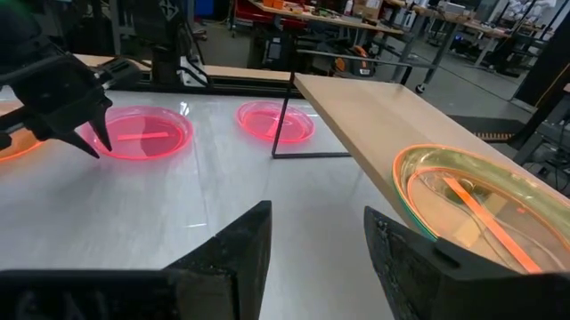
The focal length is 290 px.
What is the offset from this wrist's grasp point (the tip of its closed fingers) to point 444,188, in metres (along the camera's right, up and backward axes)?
(0.119, -0.004, -0.126)

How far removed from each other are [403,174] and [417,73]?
13.743 ft

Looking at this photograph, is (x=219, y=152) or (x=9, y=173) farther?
(x=219, y=152)

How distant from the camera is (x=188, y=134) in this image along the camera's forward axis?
1.571ft

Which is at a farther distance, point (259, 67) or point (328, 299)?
point (259, 67)

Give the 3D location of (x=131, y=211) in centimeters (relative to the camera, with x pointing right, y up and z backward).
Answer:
(-18.1, -5.8, -33.5)

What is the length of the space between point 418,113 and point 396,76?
330.3cm

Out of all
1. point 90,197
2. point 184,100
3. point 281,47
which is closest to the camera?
point 90,197

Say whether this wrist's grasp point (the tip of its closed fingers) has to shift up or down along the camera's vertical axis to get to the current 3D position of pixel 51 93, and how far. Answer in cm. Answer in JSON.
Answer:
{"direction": "up", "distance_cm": 8.5}

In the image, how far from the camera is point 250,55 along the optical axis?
301.4 cm

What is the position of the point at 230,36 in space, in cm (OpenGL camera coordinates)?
(-72.2, 161.9, -370.1)

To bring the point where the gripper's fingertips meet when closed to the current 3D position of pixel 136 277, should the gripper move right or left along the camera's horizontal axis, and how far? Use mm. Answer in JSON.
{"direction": "left", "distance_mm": 29}

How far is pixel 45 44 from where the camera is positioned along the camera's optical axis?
0.913 ft

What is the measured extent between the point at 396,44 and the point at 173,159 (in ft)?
12.57

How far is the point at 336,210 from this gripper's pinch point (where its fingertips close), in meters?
0.31

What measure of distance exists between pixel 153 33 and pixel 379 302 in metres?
0.55

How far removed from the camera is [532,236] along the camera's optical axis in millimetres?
208

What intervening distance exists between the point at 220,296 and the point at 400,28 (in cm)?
392.2

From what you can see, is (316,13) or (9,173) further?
(316,13)

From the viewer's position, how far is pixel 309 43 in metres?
2.87

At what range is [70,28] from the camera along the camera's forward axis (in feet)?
7.08

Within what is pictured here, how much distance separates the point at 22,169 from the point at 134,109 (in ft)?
0.63

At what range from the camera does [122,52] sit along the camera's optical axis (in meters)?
2.37

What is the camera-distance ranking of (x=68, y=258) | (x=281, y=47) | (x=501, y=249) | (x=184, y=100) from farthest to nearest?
(x=281, y=47)
(x=184, y=100)
(x=68, y=258)
(x=501, y=249)

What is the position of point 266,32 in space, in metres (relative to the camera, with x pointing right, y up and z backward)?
(-0.184, 1.220, -2.715)

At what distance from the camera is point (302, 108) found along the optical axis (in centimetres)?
65.7

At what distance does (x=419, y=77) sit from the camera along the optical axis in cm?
382.5
